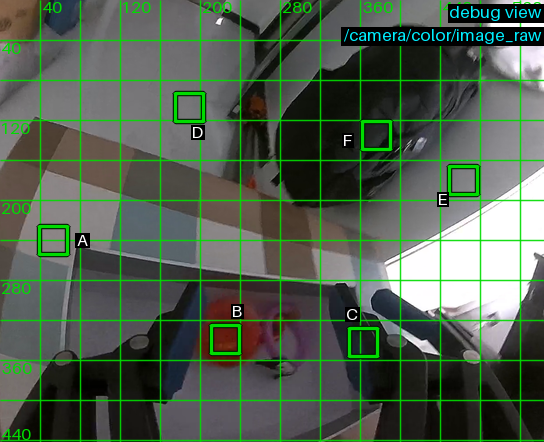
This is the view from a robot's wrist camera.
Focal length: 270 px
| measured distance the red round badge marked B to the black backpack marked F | 39.5 cm |
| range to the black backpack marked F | 41.1 cm |
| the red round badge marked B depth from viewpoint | 14.5 cm |
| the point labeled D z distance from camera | 94.5 cm |
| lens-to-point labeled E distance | 37.5 cm |
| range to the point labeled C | 7.8 cm |
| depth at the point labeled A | 12.6 cm |
